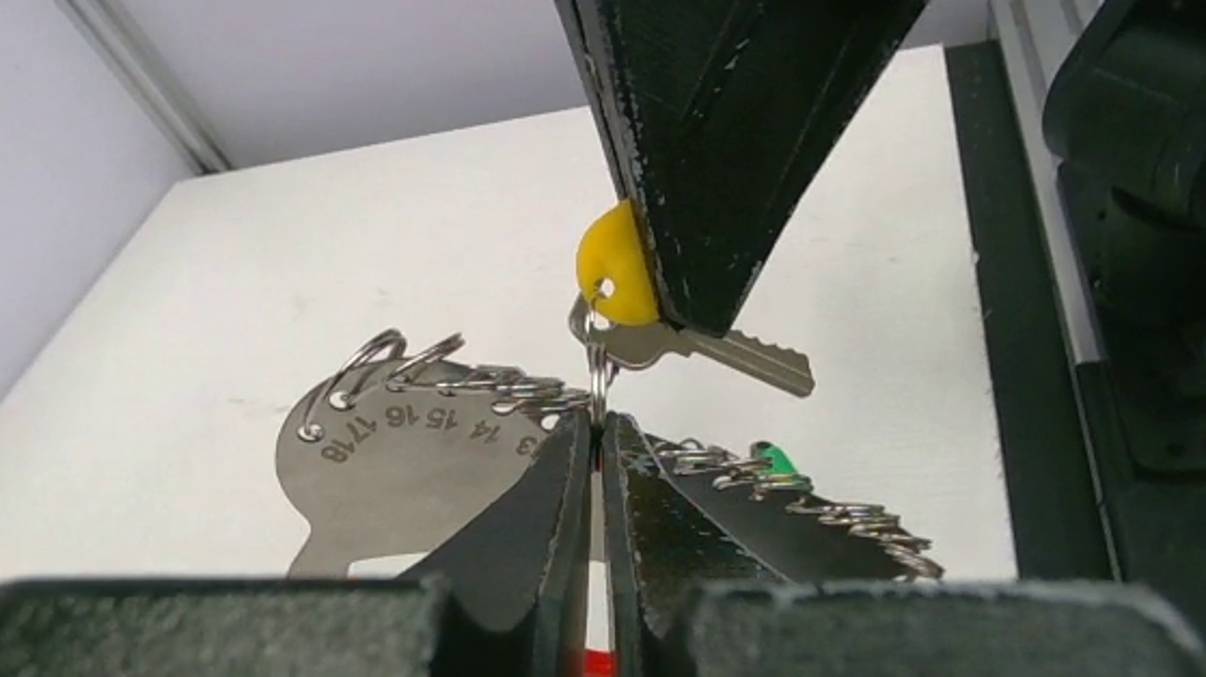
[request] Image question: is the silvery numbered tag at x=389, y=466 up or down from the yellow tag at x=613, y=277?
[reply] down
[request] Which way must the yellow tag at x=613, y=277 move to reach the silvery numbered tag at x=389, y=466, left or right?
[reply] left
